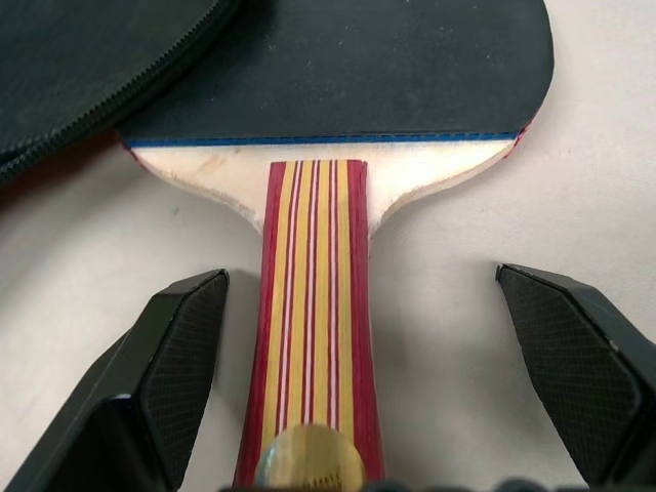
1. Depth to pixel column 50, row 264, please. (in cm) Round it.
The picture puts pixel column 50, row 264 at a depth of 11 centimetres.
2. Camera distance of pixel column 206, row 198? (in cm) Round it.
Looking through the camera, pixel column 206, row 198 is about 12 centimetres away.
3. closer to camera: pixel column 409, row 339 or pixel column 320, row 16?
From the camera's viewpoint, the closer of pixel column 409, row 339 and pixel column 320, row 16 is pixel column 409, row 339.
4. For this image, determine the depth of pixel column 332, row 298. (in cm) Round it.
Pixel column 332, row 298 sits 8 centimetres from the camera.
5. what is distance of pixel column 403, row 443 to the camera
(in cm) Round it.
The scene depth at pixel column 403, row 443 is 9 centimetres.
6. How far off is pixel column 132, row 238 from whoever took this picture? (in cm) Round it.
From the viewpoint of this photo, pixel column 132, row 238 is 11 centimetres away.
